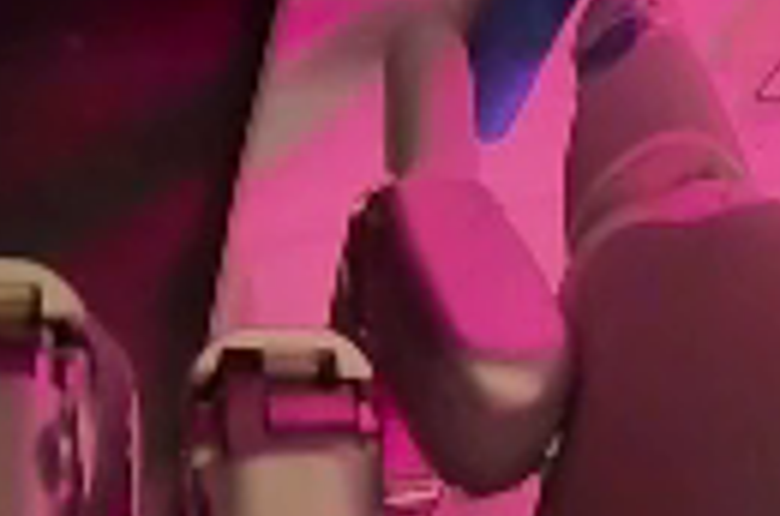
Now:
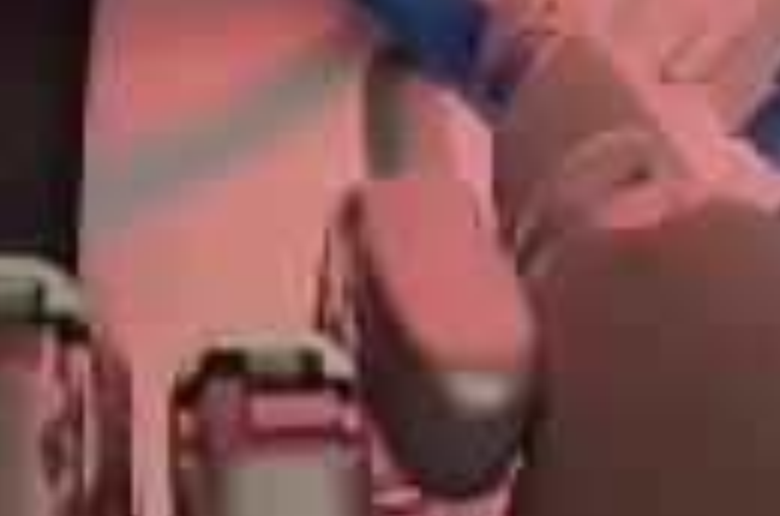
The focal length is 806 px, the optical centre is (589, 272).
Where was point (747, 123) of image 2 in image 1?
out of view
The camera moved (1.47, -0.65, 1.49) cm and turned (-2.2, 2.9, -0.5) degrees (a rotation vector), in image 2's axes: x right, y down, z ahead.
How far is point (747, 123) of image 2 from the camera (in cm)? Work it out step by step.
Same point in image 1: out of view, so can't triangulate
Depth ≈ 20.3 cm
